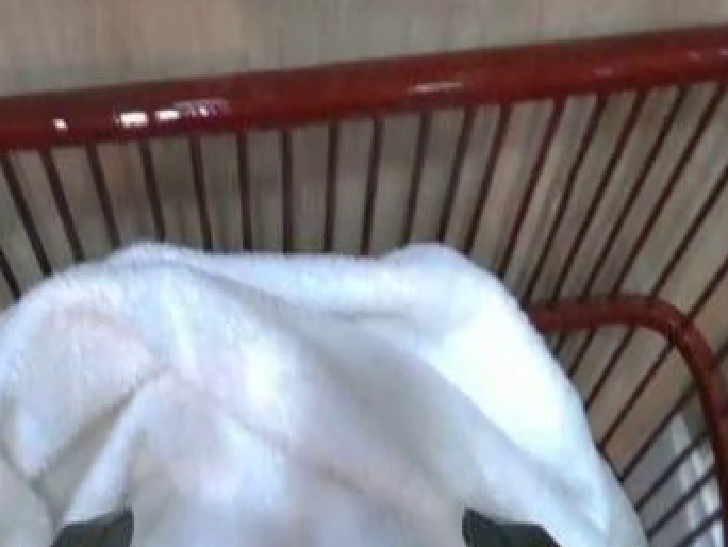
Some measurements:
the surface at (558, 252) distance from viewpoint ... 37 centimetres
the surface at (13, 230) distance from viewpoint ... 30 centimetres
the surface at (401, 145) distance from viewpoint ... 31 centimetres
